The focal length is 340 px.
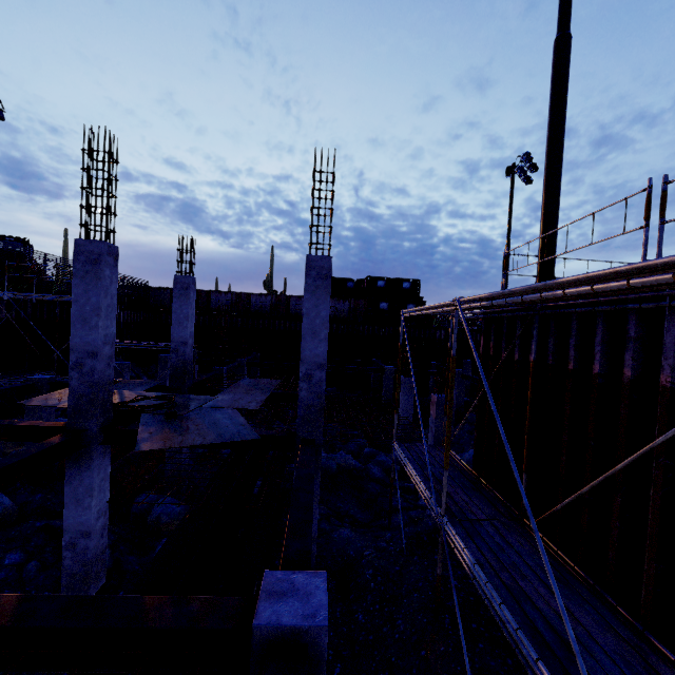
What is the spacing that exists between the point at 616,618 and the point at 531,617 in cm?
107

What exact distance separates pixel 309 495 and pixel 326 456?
29.0 feet

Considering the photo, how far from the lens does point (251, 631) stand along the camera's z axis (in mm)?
2961

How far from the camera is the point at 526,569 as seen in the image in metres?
4.90

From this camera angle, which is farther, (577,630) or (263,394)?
(263,394)

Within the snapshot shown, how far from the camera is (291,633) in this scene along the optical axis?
8.85ft

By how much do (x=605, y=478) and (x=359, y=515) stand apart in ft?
27.8

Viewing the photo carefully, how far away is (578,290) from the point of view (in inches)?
125

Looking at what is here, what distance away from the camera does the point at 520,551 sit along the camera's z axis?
5.31 metres

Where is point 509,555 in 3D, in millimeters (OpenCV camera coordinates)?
(2650, 3348, 5188)

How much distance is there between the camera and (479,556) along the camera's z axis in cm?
514

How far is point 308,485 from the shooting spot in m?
5.39

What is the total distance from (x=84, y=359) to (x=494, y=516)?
897 cm

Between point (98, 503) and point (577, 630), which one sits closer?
point (577, 630)

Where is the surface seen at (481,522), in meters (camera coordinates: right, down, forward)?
(2.59, 3.33, 6.07)

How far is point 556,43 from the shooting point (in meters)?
7.30

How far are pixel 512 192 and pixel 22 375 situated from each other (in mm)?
30760

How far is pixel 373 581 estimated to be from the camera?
24.5 ft

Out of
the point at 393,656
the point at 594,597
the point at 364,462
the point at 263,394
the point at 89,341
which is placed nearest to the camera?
the point at 594,597

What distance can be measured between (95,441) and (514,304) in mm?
9114

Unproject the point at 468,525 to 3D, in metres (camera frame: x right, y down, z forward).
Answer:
(2.31, 3.32, 5.95)

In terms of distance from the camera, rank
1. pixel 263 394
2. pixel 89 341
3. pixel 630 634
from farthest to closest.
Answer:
pixel 263 394
pixel 89 341
pixel 630 634

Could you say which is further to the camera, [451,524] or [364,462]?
[364,462]
